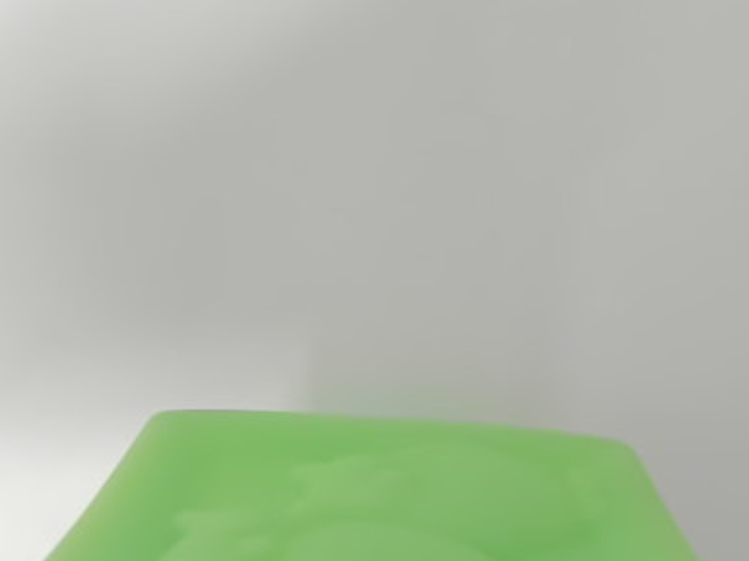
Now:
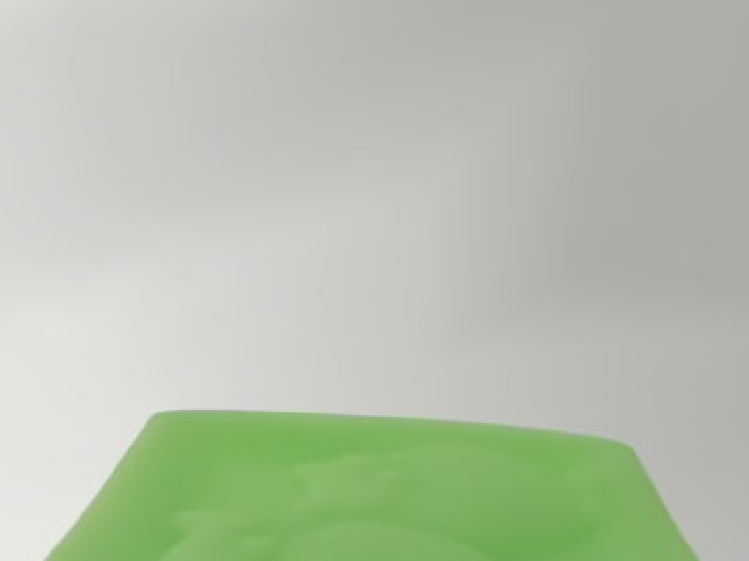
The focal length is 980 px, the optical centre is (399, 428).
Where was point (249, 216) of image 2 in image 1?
[152, 252]
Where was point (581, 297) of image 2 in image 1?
[662, 374]
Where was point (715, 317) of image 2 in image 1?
out of view
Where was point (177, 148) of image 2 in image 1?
[36, 147]
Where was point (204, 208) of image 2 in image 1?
[82, 240]
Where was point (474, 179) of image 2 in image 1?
[501, 195]
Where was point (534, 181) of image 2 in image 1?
[594, 198]
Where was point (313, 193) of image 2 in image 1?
[250, 216]
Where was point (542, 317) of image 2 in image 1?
[603, 403]
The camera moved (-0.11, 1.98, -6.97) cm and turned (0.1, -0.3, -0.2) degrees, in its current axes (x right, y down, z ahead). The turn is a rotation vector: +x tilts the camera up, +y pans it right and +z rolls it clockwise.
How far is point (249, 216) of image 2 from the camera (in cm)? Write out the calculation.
Same point in image 1: (152, 252)
Lens distortion: small
Corrected for the turn = (152, 252) rotated by (-0.1, 0.3, 0.2) degrees = (158, 253)
Shift in x = 158 - 249 = -91 px
Pixels from centre = 158 - 399 = -241 px
Depth = (focal length × move right - pixels from centre × move ahead) / shift = (980 × (-0.11) - (-241) × (-6.97)) / (-91) = (-107.8 - 1679.77) / (-91) = -1787.57 / (-91) = 19.6 cm
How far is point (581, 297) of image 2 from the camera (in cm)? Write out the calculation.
Same point in image 1: (662, 374)
Lens distortion: small
Corrected for the turn = (662, 374) rotated by (-0.1, 0.3, 0.2) degrees = (668, 377)
Shift in x = 668 - 581 = 87 px
Pixels from centre = 668 - 399 = 269 px
Depth = (focal length × move right - pixels from centre × move ahead) / shift = (980 × (-0.11) - 269 × (-6.97)) / 87 = (-107.8 - (-1874.93)) / 87 = 1767.13 / 87 = 20.3 cm
